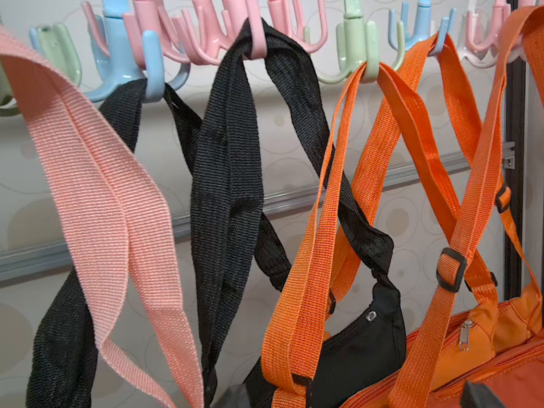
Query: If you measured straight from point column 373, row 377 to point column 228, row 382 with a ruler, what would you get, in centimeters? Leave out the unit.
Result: 40.1
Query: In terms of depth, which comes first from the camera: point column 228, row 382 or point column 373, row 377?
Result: point column 373, row 377
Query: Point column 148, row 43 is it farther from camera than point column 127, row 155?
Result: yes
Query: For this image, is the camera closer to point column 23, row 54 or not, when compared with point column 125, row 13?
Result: yes
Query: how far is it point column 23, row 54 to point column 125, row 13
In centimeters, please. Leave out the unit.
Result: 7.9
